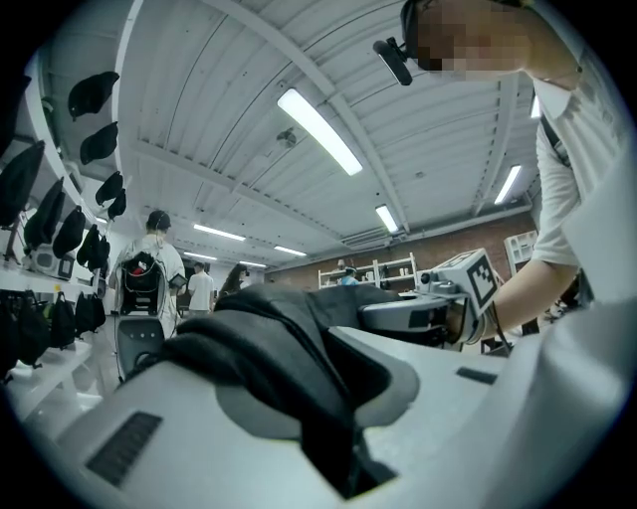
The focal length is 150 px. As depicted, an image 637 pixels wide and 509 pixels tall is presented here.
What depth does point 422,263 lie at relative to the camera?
351.0 cm

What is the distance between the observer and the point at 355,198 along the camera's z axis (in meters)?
2.770

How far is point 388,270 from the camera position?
12.548ft

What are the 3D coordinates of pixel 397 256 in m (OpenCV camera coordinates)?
(2.239, 0.088, 3.906)

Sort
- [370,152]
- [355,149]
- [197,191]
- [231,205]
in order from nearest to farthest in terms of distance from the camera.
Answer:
1. [370,152]
2. [355,149]
3. [197,191]
4. [231,205]

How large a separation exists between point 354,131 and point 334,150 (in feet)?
0.975

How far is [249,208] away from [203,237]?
213.1cm

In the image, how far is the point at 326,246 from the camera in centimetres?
455.0

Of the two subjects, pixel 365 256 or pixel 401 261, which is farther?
pixel 365 256

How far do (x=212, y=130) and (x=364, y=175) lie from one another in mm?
2210

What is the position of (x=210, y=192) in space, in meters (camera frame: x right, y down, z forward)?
(-1.936, -1.118, 2.276)

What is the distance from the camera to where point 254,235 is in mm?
4129

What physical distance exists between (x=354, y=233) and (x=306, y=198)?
2096 mm

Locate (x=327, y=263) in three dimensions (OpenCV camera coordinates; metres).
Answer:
(0.322, 0.312, 4.586)

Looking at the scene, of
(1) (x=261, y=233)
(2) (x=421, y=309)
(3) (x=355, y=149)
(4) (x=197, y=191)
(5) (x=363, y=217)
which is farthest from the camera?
(1) (x=261, y=233)

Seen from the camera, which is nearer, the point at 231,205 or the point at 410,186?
the point at 410,186

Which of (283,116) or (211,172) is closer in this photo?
(283,116)

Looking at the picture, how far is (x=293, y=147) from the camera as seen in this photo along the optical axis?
167.5 centimetres

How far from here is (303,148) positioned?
5.568ft

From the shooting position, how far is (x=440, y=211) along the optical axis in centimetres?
304.6

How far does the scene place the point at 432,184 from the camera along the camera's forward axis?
2231mm

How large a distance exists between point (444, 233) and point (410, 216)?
1.169m

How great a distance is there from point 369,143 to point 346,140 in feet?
1.106
